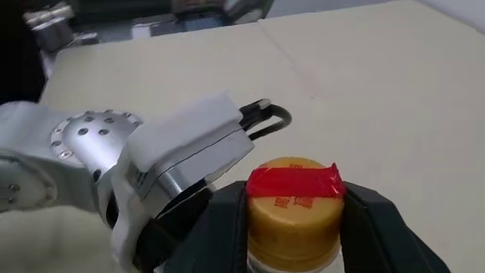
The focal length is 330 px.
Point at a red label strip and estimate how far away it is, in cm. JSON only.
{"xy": [268, 182], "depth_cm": 9.0}
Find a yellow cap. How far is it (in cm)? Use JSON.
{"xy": [294, 230], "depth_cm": 8.3}
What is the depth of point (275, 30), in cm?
63.5
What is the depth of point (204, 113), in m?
0.125
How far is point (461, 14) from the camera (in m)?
0.623
